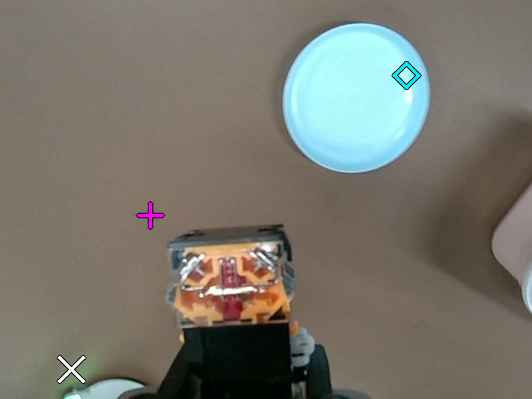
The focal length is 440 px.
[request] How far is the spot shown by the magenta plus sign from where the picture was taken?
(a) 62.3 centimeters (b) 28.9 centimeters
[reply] a
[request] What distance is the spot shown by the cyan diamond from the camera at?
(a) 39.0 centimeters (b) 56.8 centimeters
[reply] b
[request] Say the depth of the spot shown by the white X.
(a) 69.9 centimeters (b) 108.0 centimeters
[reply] a
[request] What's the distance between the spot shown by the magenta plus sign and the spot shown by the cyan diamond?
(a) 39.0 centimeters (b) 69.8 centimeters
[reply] a
